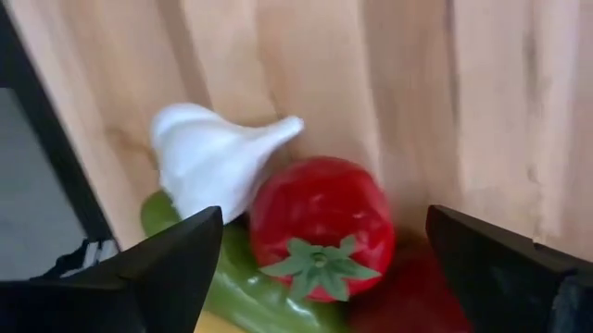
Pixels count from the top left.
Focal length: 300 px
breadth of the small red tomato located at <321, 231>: 7 centimeters
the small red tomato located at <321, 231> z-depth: 12 centimeters
